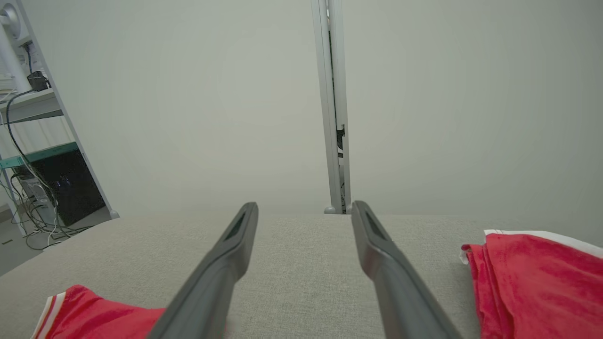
Question: Tell me how far into the scene the dark computer case at (70, 188) sits, measured from the camera.
[A] 14.0 in [B] 26.7 in [C] 98.2 in [D] 51.3 in
Answer: D

Question: Next: the spot at pixel (179, 62) or the spot at pixel (148, 254), which is closer to the camera?
[A] the spot at pixel (148, 254) [B] the spot at pixel (179, 62)
Answer: A

Question: Estimate the camera's range to the spot at pixel (394, 112).
[A] 108.8 in [B] 24.5 in [C] 51.6 in [D] 229.3 in
Answer: B

Question: From this vantage point, how far off is the spot at pixel (88, 182)?
[A] 34.0 in [B] 55.5 in
Answer: B

Question: What's the 3D distance the spot at pixel (88, 182) to the dark computer case at (70, 188)?
[A] 4.5 in [B] 3.1 in
Answer: A

